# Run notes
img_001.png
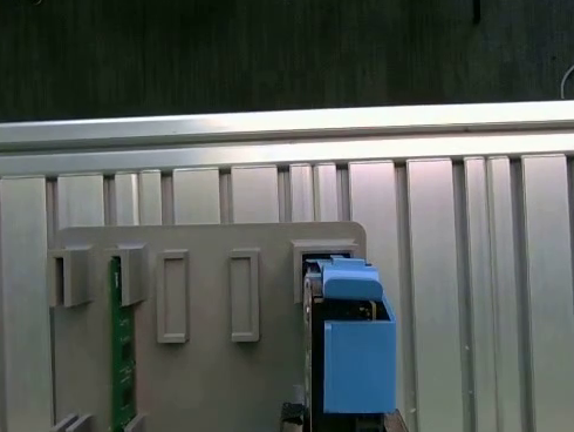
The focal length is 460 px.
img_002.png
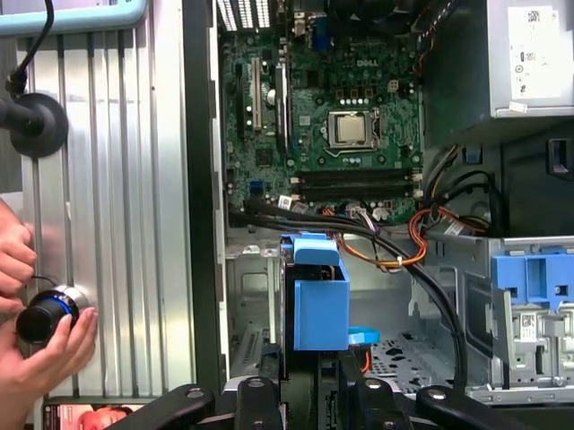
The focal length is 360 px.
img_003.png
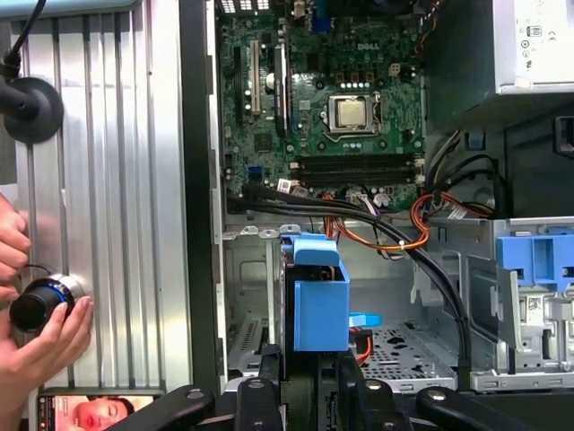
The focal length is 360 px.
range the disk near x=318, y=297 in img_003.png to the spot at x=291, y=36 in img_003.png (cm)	39.8
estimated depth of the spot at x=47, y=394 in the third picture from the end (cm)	31.6
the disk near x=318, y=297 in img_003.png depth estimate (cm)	12.6
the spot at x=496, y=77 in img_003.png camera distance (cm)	29.2
